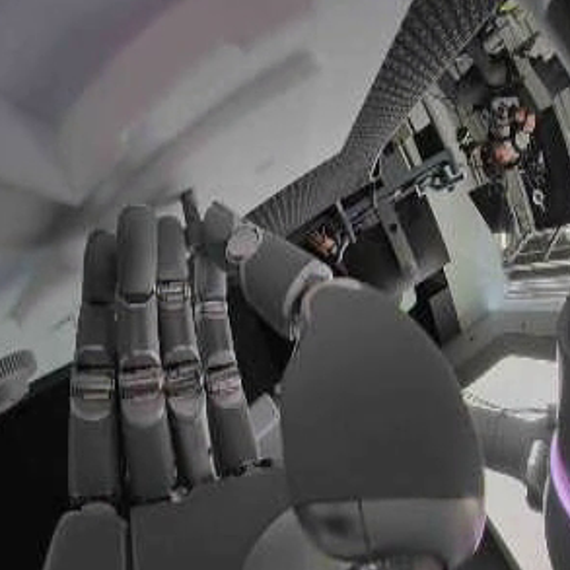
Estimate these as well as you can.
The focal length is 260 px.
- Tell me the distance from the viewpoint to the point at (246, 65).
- 77mm
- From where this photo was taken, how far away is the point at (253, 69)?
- 81mm
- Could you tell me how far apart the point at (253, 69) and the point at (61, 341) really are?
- 237mm
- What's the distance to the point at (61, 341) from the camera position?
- 178mm
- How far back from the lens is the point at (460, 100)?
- 1741mm
